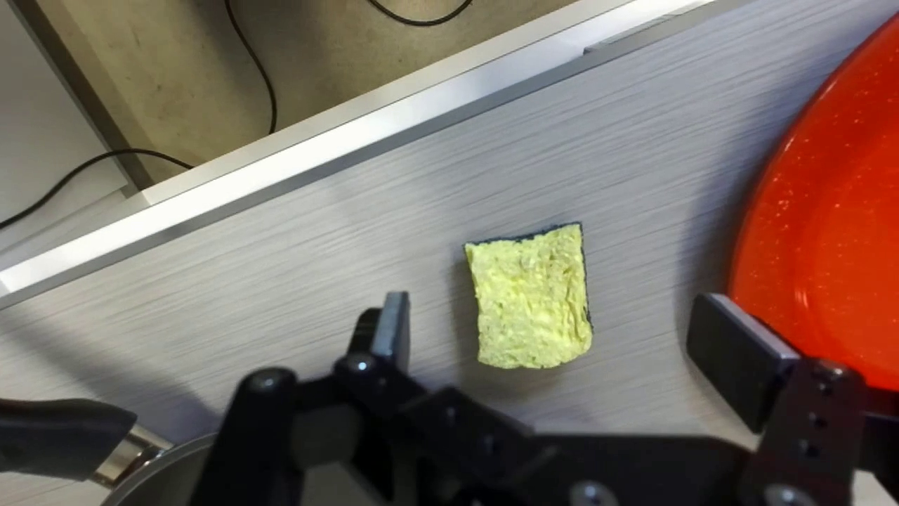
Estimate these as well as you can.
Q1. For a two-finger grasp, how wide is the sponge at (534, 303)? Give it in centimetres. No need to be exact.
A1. 5 cm.

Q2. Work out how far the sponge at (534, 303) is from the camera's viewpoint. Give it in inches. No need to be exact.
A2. 9 in.

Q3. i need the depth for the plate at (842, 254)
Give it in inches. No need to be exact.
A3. 9 in.

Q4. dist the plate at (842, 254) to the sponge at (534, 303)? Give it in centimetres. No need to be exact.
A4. 14 cm.

